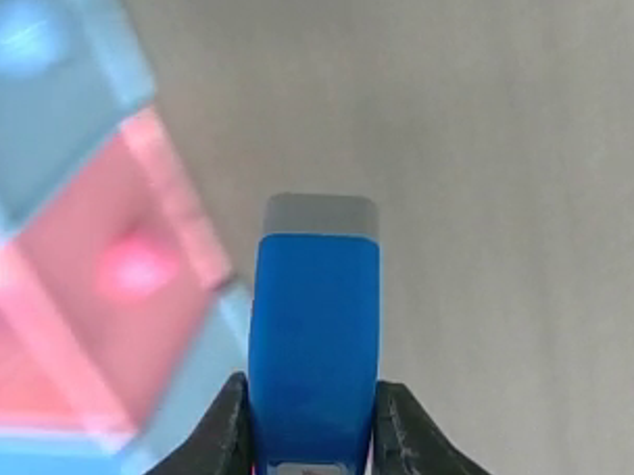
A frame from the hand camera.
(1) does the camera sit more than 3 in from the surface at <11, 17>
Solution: yes
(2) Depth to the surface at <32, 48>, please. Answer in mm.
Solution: 205 mm
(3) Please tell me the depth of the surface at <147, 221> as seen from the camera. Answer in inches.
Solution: 10.1 in
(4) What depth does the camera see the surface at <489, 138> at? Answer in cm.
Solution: 22.8 cm
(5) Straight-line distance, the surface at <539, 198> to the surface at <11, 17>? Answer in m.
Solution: 0.147 m
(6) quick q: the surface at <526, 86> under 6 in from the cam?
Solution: no
